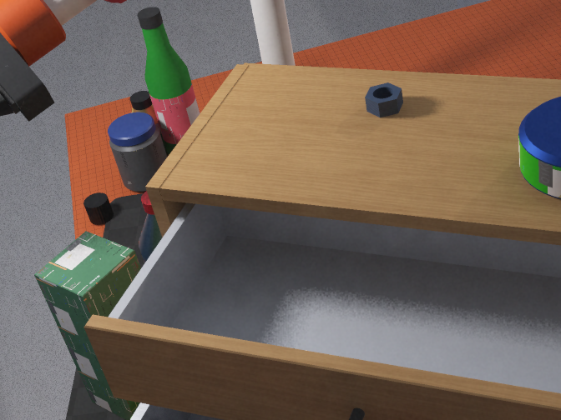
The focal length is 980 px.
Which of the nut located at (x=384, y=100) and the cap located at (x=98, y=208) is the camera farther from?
cap
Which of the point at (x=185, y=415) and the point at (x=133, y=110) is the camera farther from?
point at (x=133, y=110)
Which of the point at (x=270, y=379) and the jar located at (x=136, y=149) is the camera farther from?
jar located at (x=136, y=149)
